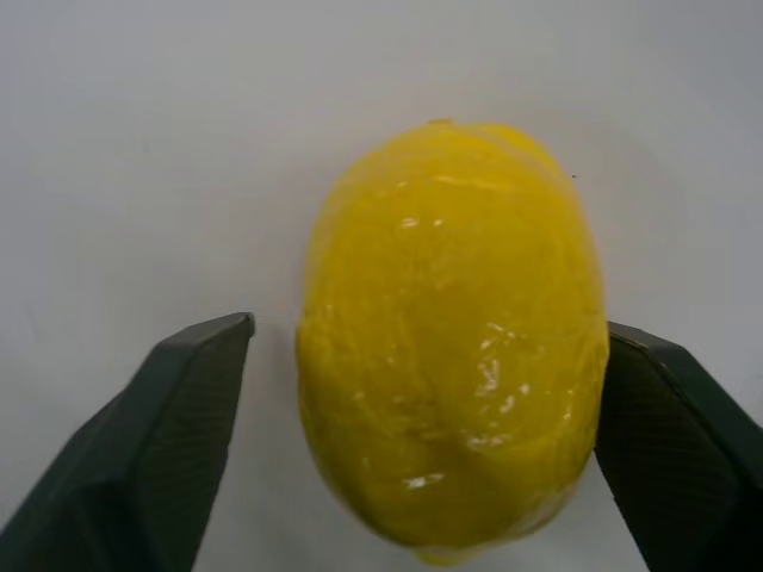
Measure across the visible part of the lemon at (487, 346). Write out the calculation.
Physical size ≈ 4.8 cm
Edge pixels: (301, 322), (606, 362)
Size in the image = sqrt((606 - 301)^2 + (362 - 322)^2) = 308 px
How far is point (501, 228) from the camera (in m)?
0.067
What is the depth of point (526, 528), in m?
0.069
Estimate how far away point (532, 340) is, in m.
0.065
